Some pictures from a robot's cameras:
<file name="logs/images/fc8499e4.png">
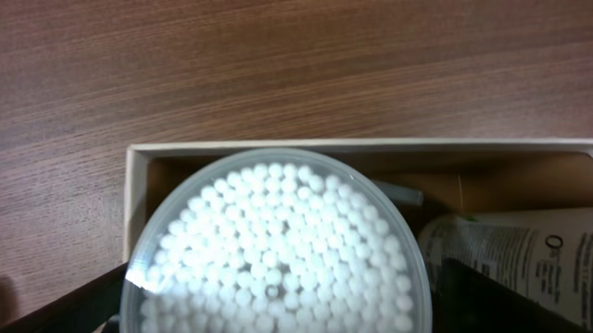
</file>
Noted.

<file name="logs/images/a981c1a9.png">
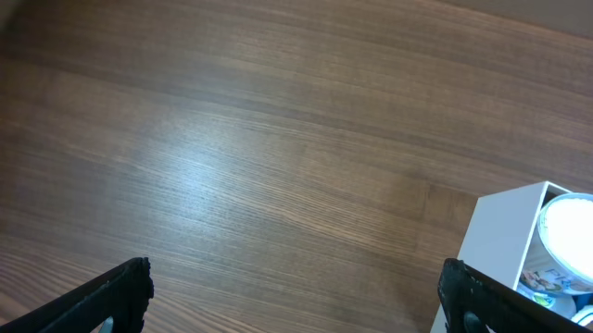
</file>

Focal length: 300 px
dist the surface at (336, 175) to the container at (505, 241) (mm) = 189
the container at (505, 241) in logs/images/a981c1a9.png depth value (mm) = 286
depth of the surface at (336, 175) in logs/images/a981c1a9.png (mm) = 382
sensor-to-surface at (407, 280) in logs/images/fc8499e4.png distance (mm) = 80
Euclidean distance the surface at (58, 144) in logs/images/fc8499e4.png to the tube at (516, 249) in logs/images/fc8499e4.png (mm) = 263
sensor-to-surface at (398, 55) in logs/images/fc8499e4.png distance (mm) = 226
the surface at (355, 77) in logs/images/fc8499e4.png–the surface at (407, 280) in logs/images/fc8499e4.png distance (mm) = 171
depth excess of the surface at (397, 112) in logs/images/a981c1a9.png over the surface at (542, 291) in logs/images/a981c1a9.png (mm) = 119
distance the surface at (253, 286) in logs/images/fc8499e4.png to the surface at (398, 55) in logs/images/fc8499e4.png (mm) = 207
